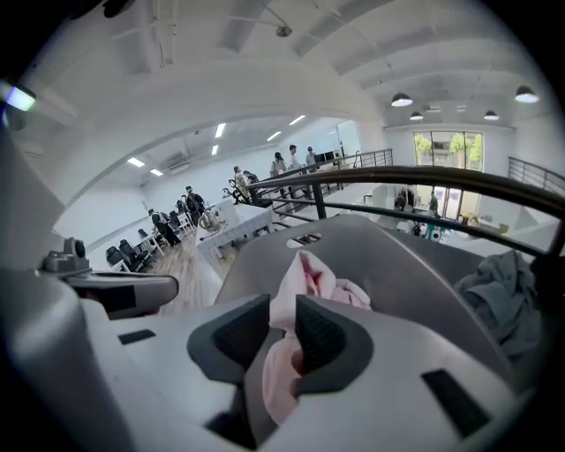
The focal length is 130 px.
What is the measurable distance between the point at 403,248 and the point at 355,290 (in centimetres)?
18.2

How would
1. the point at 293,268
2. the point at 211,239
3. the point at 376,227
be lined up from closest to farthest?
the point at 376,227 < the point at 293,268 < the point at 211,239

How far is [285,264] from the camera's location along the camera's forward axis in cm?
28.8

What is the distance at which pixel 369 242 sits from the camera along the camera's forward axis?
0.22 metres

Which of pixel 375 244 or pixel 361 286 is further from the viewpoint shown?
pixel 361 286

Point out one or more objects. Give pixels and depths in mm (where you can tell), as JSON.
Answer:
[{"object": "pink garment", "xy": [322, 283], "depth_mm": 242}, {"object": "basket", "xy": [361, 238]}]

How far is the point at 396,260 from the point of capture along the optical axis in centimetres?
15.9

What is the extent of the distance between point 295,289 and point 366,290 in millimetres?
172

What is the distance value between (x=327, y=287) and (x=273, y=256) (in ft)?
0.42

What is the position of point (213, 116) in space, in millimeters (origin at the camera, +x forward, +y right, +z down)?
(1464, -1038, -1623)

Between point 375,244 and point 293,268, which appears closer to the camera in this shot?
point 375,244

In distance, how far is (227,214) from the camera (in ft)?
4.21

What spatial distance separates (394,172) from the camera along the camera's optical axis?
0.49 metres

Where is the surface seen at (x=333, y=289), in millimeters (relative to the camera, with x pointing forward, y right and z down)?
(234, 94, 119)

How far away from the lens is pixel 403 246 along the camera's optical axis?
0.475 ft

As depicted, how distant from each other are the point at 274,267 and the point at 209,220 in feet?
4.00

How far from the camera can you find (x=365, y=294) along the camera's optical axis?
260mm

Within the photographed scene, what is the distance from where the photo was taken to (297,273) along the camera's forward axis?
9.76 inches
